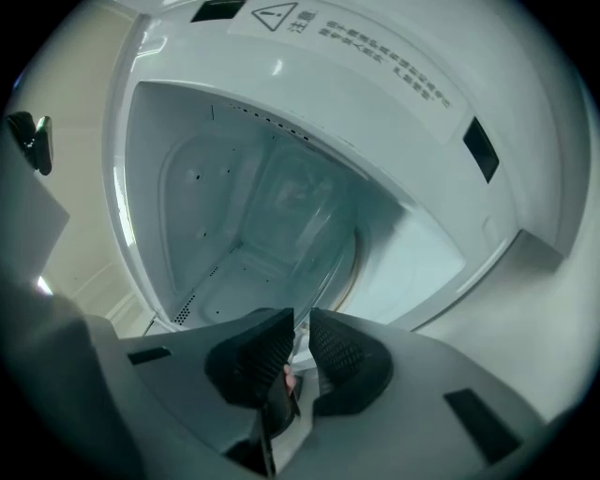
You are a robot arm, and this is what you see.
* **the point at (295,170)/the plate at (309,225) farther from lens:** The plate at (309,225)
